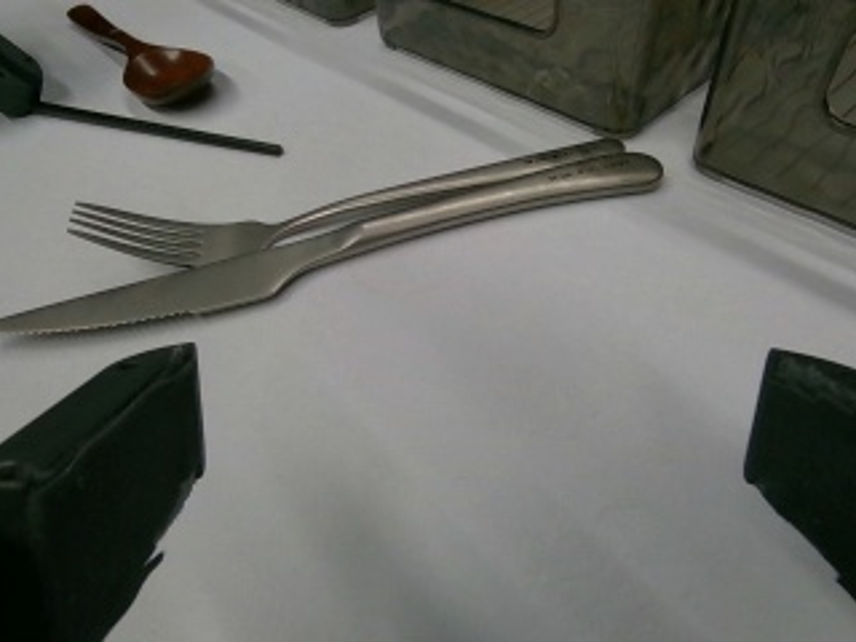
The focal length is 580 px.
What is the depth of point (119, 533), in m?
0.067
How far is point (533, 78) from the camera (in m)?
0.229
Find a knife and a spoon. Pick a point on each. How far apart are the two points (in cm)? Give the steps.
Knife: at (247, 279), depth: about 18.8 cm
Spoon: at (167, 73), depth: about 27.1 cm
Offset in the image plane: about 12.0 cm
Depth offset = 27.1 - 18.8 = 8.3 cm
Total distance = sqrt(offset in the image plane^2 + depth offset^2) = sqrt(12.0^2 + 8.3^2) = 14.6 cm
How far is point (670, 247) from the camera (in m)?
0.177
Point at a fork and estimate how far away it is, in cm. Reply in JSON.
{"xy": [183, 244], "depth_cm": 20.4}
